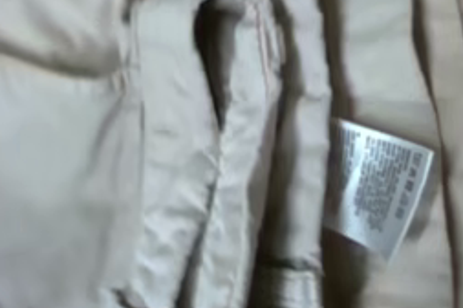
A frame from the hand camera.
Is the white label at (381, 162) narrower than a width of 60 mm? Yes.
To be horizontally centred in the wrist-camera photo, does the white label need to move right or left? Left.
